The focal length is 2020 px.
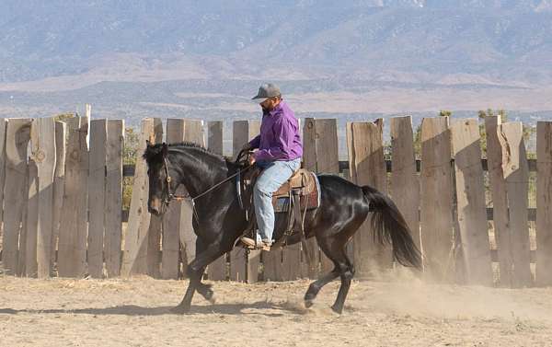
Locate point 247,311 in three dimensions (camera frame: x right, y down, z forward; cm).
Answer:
(-29, 142, 2084)

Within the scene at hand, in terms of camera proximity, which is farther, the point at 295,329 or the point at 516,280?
the point at 516,280

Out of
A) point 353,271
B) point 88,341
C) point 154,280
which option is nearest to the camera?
point 88,341

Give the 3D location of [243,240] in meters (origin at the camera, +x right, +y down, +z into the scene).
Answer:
(-0.32, 0.67, 20.09)

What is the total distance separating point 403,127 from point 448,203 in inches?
43.1

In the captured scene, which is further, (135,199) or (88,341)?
(135,199)

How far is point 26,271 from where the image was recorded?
2545cm

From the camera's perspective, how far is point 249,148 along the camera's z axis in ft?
68.2

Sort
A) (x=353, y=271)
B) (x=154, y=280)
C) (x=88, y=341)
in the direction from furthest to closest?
1. (x=154, y=280)
2. (x=353, y=271)
3. (x=88, y=341)

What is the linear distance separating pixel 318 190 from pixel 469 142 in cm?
353

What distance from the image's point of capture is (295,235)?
20.8 metres

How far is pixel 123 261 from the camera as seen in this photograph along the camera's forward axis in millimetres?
24953

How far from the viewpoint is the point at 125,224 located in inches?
1261

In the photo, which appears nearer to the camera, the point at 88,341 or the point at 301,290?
the point at 88,341

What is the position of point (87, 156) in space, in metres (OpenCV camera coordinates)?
(-2.32, -0.22, 24.98)

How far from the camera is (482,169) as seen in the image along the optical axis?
23781mm

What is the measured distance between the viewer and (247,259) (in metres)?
24.8

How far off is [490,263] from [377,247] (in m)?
1.46

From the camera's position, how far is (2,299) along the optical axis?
2231 centimetres

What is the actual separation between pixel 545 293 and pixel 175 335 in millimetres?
6714

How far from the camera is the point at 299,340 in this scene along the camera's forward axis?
691 inches

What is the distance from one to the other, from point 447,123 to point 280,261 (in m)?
2.73

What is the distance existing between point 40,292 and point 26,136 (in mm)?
2784
